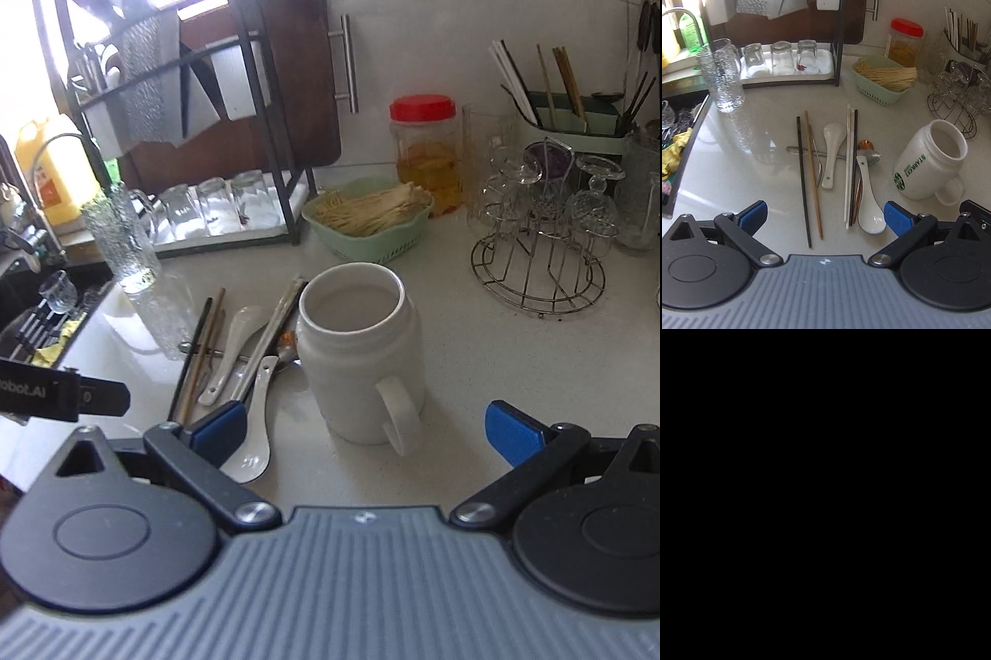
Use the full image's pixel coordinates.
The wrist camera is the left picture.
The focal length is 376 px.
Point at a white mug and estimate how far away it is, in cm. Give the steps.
Location: (362, 356)
Edge pixels: (301, 363), (424, 356)
Size in pixels = √((424 − 301)² + (363 − 356)²) = 123 px
Actual size ≈ 8.1 cm
Distance from the camera = focal length × actual size ÷ size in pixels = 376 × 8.1 ÷ 123 = 24.8 cm
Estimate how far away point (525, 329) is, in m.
0.365
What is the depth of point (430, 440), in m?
0.292
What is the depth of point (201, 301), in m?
0.468
